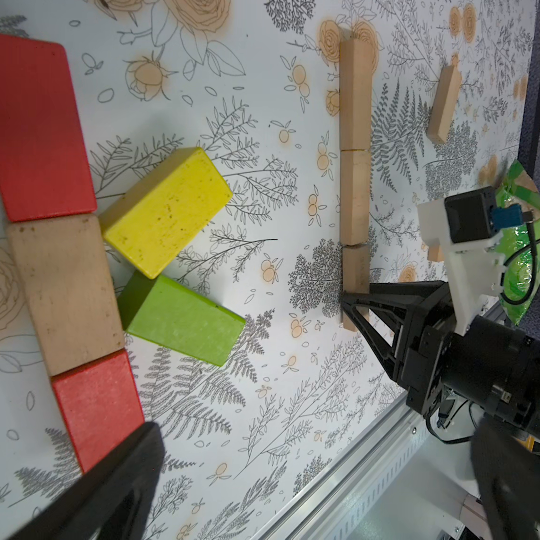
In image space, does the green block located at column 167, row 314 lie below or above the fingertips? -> above
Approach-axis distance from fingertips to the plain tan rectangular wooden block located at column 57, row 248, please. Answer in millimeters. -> 49
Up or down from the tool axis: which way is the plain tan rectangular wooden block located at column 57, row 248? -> up
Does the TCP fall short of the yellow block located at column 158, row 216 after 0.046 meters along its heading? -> yes
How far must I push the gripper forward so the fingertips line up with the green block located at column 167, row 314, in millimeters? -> 67
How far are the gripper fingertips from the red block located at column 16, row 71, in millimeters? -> 150
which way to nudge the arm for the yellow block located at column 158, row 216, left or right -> left
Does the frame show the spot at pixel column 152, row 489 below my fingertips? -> yes
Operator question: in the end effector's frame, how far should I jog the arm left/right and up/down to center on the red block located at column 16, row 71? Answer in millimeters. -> left: 101, up: 92
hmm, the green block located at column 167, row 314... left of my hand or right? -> left
